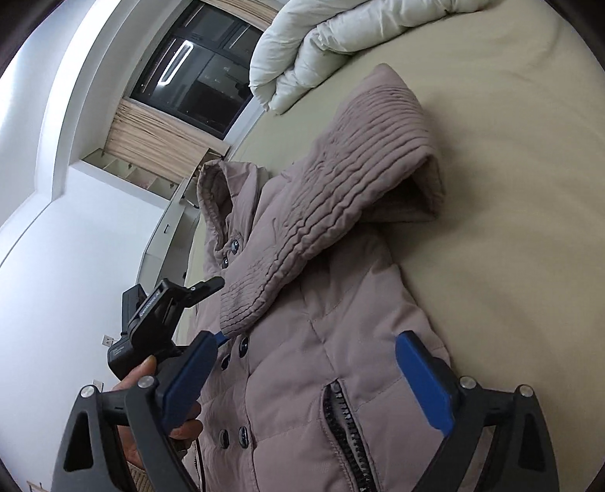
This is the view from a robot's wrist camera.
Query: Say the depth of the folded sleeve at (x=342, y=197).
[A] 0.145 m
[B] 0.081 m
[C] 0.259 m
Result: [A] 0.145 m
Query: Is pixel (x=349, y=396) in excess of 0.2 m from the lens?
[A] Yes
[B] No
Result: [B] No
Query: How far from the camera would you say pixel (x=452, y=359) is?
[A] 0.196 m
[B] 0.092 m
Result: [B] 0.092 m
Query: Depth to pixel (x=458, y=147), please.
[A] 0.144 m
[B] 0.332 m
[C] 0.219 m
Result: [A] 0.144 m
